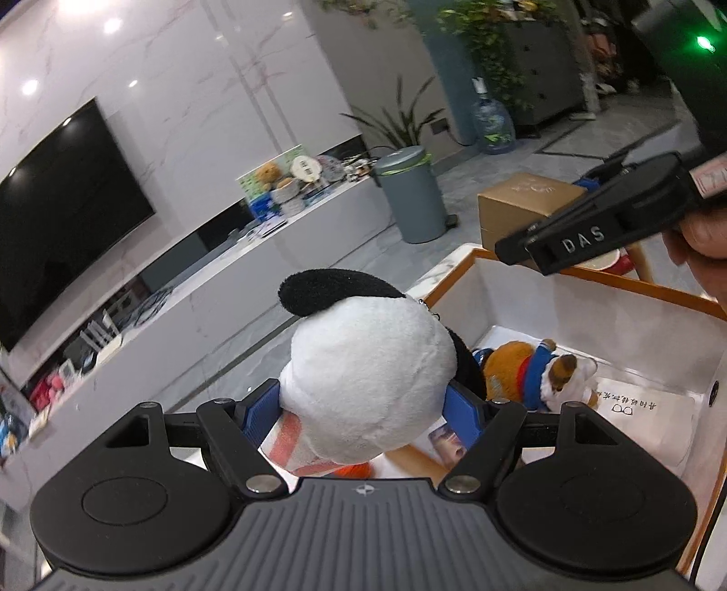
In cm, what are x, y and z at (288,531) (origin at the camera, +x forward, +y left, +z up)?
(4.7, 1.3, -3.8)

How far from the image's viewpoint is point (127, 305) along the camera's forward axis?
4.197 ft

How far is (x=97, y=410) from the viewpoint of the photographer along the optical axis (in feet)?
3.58

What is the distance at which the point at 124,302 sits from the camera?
4.152 feet

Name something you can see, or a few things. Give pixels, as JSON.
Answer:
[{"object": "soft black-and-white plush panda", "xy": [364, 378]}]

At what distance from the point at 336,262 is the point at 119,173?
1.08 m

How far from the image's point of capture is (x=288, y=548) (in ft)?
0.14

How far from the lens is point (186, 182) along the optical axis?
1.26 metres

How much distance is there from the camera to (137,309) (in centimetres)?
131.6

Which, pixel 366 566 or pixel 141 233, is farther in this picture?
pixel 141 233

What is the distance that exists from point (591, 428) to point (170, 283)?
1.64 m

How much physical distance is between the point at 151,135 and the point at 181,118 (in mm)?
149

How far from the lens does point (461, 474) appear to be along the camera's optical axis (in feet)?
0.21

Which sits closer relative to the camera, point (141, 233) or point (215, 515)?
point (215, 515)

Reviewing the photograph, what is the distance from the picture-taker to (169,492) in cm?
5.1

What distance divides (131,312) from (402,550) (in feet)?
5.48

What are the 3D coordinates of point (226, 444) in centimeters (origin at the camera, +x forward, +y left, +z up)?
(7.4, 3.5, -3.5)

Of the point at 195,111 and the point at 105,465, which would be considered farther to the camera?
the point at 195,111
